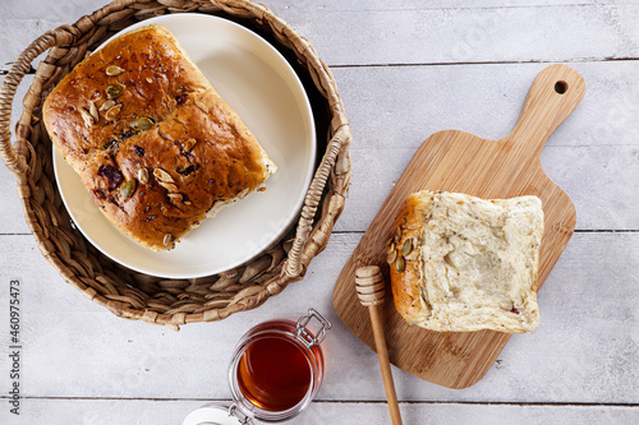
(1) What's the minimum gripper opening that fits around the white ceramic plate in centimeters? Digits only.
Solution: 24.3
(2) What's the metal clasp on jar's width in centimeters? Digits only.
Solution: 3.2
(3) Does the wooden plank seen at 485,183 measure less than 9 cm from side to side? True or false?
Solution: False.
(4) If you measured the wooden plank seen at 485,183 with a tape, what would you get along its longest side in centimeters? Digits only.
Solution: 34.9
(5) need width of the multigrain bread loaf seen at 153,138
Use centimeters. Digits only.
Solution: 14.2
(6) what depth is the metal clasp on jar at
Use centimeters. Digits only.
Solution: 72.6
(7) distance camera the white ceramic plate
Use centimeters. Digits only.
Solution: 66.4
